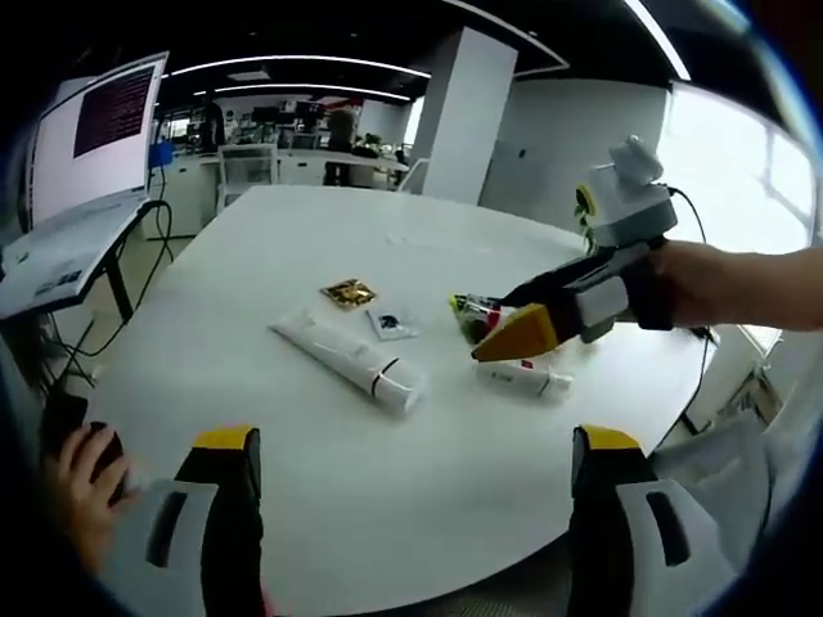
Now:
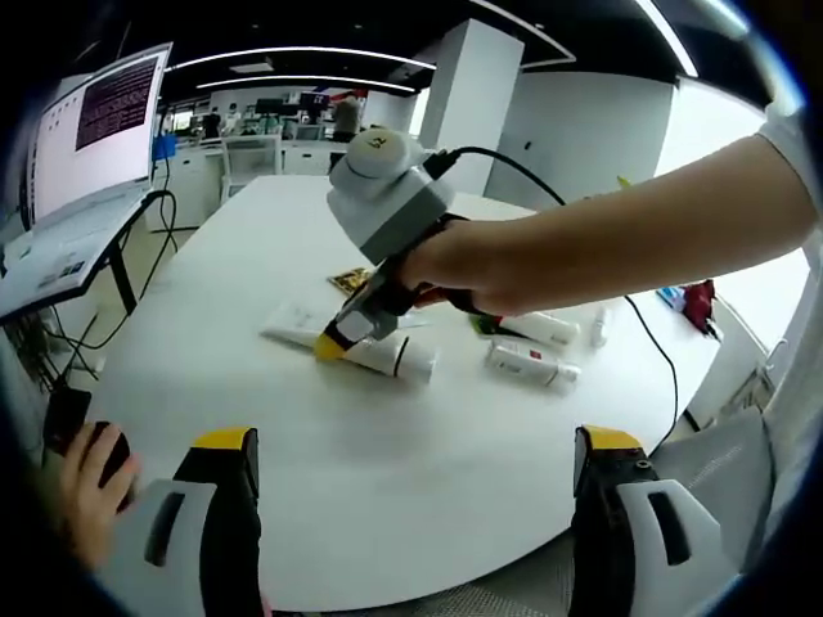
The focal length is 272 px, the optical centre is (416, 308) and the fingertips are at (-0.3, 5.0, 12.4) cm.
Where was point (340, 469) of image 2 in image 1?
[340, 476]
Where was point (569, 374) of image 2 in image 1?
[561, 383]
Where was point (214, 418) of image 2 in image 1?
[213, 422]
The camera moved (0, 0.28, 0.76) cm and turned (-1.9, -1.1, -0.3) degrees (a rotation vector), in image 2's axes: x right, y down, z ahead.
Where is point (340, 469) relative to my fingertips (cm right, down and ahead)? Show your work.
Same point in image 1: (340, 476)
Lens distortion: too large to triangulate
Depth ≈ 17.5 cm
Right of the camera ≈ -5.8 cm
Down from the camera ≈ 12.3 cm
From the fingertips = (right, down, depth) − fingertips = (-5.8, 12.3, 17.5) − (-0.3, 5.0, 12.4) = (-5.5, 7.3, 5.1) cm
Between the fingers? no
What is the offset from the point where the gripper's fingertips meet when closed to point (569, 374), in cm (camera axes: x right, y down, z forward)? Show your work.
Same point in image 1: (561, 383)
Lens distortion: too large to triangulate
Depth ≈ 27.8 cm
Right of the camera ≈ 18.0 cm
Down from the camera ≈ 7.9 cm
From the fingertips = (right, down, depth) − fingertips = (18.0, 7.9, 27.8) − (-0.3, 5.0, 12.4) = (18.3, 2.9, 15.4) cm
Between the fingers? no
